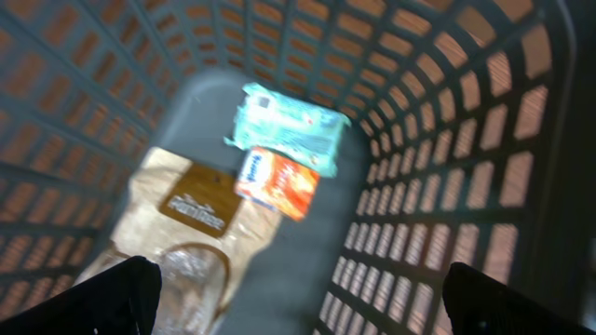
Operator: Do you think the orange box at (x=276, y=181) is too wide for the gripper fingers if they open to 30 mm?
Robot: Yes
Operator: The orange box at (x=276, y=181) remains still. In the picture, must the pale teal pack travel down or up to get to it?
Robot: Down
